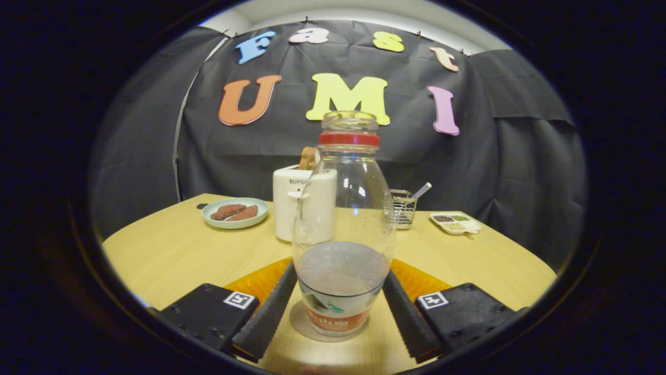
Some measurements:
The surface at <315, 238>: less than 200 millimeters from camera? Yes
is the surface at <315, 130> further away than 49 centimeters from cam Yes
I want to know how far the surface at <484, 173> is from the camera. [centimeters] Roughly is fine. 67 centimeters
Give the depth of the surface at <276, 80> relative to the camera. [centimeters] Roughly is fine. 58 centimeters
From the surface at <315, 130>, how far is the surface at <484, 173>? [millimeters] 897 millimeters
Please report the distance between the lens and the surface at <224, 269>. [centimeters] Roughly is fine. 21 centimeters
